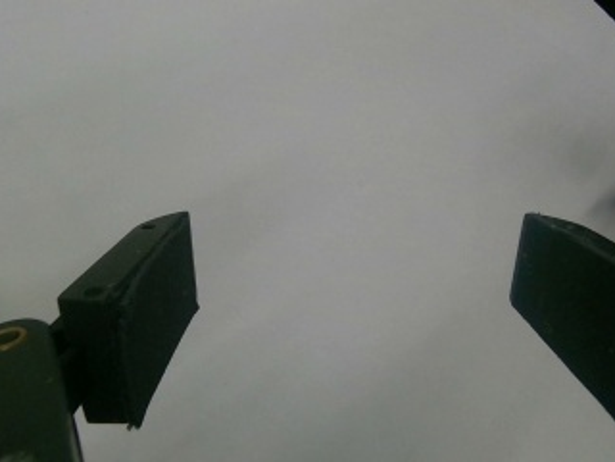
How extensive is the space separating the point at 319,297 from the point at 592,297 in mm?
142

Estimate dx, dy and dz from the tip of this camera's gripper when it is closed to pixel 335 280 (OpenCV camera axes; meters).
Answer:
(0.004, 0.024, 0.107)

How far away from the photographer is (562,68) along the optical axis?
0.36 meters

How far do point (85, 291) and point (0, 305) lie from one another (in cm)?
13.7

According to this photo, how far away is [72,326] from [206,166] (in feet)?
0.53

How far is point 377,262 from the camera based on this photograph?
0.23 metres

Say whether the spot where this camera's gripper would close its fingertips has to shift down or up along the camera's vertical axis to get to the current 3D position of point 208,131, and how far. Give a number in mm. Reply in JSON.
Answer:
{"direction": "up", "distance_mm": 57}

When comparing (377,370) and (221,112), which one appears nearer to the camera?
(377,370)

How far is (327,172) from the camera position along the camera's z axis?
243 millimetres

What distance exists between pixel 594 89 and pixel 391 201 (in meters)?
0.26

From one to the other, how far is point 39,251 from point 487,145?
0.28 m

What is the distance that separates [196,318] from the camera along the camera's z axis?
190 millimetres

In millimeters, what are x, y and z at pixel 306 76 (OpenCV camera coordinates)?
(-1, -100, 268)

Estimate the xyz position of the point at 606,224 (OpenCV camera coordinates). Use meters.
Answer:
(0.220, -0.005, 0.302)

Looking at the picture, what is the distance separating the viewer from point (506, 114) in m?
0.32

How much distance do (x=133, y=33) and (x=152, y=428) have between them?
0.21 m

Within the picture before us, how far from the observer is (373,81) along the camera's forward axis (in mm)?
285

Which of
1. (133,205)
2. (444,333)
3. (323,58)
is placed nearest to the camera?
(133,205)

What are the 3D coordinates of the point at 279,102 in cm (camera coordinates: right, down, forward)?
(-1.7, -7.7, 25.3)

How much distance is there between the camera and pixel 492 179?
0.933ft

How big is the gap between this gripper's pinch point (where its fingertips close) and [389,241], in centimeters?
13.1

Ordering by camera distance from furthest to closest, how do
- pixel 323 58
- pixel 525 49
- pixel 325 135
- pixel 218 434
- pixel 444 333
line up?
pixel 525 49 > pixel 323 58 > pixel 325 135 > pixel 444 333 > pixel 218 434

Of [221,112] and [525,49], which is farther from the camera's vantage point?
[525,49]

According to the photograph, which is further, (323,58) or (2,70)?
(323,58)

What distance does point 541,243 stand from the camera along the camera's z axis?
9.4 cm

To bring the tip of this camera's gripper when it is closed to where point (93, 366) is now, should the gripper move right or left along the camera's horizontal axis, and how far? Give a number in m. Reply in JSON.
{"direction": "left", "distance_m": 0.046}

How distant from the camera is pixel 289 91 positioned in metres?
0.26
